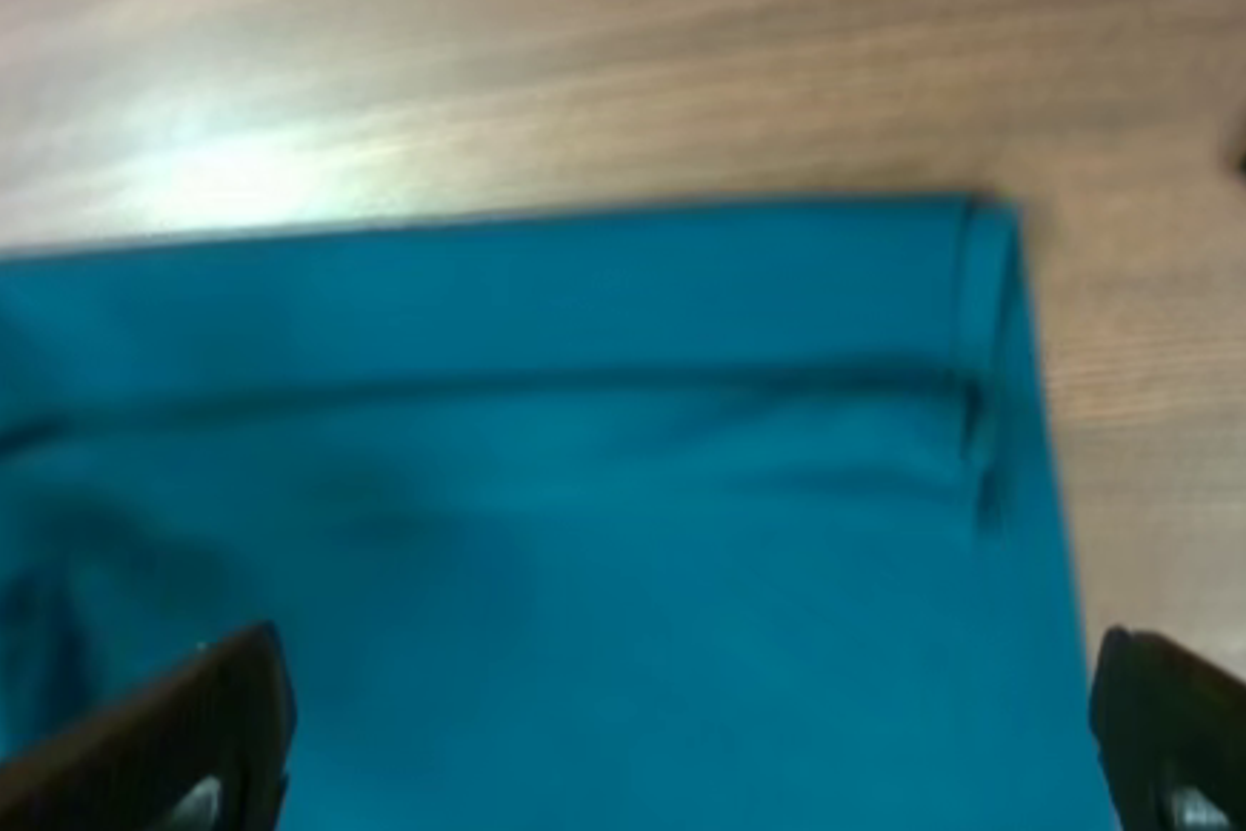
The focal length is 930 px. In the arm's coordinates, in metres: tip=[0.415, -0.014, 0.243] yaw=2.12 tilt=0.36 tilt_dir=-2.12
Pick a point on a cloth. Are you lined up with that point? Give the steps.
Cloth: at (601, 466)
Spot straight below the gripper: (831, 357)
Gap right in the picture ~ -0.085 m
Gap up in the picture ~ -0.044 m
Picture right, in the arm's axes = (cos(yaw), sin(yaw)) = (cos(2.12), sin(2.12)) = (-0.522, 0.853)
Picture up, in the arm's axes = (-sin(yaw), cos(yaw)) = (-0.853, -0.522)
Move = gap right * picture right + gap up * picture up = -0.085 * (-0.522, 0.853) + (-0.044) * (-0.853, -0.522) = (0.082, -0.050) m
Target = tip + move = (0.415, -0.014) + (0.082, -0.050) = (0.497, -0.064) m
Length of the move = sqrt(0.082**2 + (-0.050)**2) = 0.096 m
Lined up (within 0.02 m)? 0.096 >= 0.02, so no
